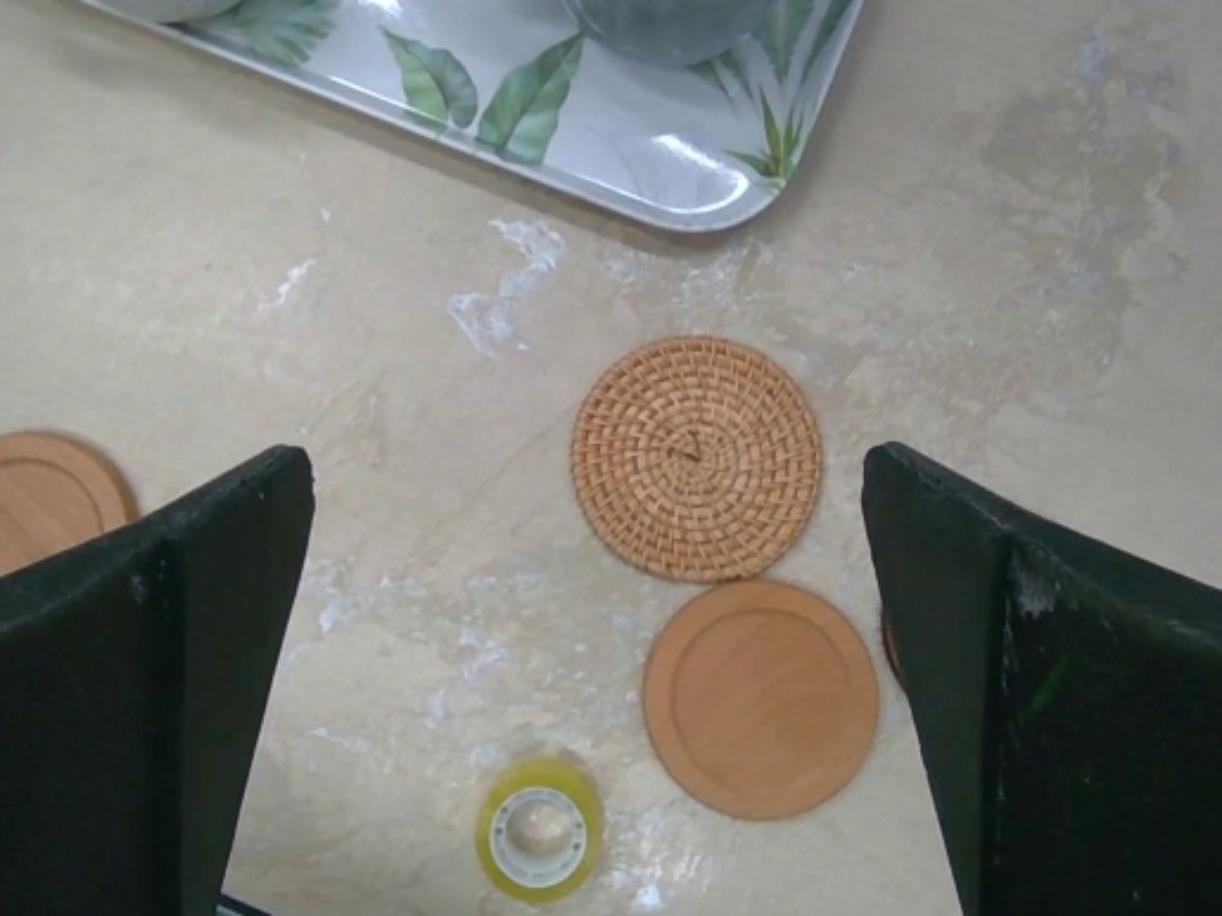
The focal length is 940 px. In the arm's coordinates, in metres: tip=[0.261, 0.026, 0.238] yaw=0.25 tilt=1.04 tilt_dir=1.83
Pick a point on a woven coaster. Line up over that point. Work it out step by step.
Woven coaster: at (696, 444)
Spot straight below the gripper: (601, 486)
Offset right in the image: about 0.037 m
Offset up in the image: about 0.016 m
Image right, in the arm's axes = (cos(yaw), sin(yaw)) = (cos(0.25), sin(0.25)) = (0.969, 0.247)
Image up, in the arm's axes = (-sin(yaw), cos(yaw)) = (-0.247, 0.969)
Move = offset right * image right + offset up * image up = 0.037 * (0.969, 0.247) + 0.016 * (-0.247, 0.969) = (0.032, 0.025) m
New position = tip + move = (0.261, 0.026) + (0.032, 0.025) = (0.293, 0.051) m
Distance to move = sqrt(0.032^2 + 0.025^2) = 0.041 m
Lined up before the move (within 0.02 m)? 0.041 >= 0.02, so no
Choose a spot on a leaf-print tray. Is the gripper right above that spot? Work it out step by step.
Leaf-print tray: at (452, 51)
Spot straight below the gripper: (601, 486)
Offset right in the image: about -0.062 m
Offset up in the image: about 0.182 m
Image right, in the arm's axes = (cos(yaw), sin(yaw)) = (cos(0.25), sin(0.25)) = (0.969, 0.247)
Image up, in the arm's axes = (-sin(yaw), cos(yaw)) = (-0.247, 0.969)
Move = offset right * image right + offset up * image up = -0.062 * (0.969, 0.247) + 0.182 * (-0.247, 0.969) = (-0.105, 0.161) m
New position = tip + move = (0.261, 0.026) + (-0.105, 0.161) = (0.156, 0.187) m
Distance to move = sqrt((-0.105)^2 + 0.161^2) = 0.192 m
Lined up (within 0.02 m)? 0.192 >= 0.02, so no
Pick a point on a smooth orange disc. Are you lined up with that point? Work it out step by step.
Smooth orange disc: at (758, 675)
Spot straight below the gripper: (601, 486)
Offset right in the image: about 0.060 m
Offset up in the image: about -0.073 m
Image right, in the arm's axes = (cos(yaw), sin(yaw)) = (cos(0.25), sin(0.25)) = (0.969, 0.247)
Image up, in the arm's axes = (-sin(yaw), cos(yaw)) = (-0.247, 0.969)
Move = offset right * image right + offset up * image up = 0.060 * (0.969, 0.247) + (-0.073) * (-0.247, 0.969) = (0.076, -0.056) m
New position = tip + move = (0.261, 0.026) + (0.076, -0.056) = (0.337, -0.030) m
Distance to move = sqrt(0.076^2 + (-0.056)^2) = 0.094 m
Lined up (within 0.02 m)? 0.094 >= 0.02, so no
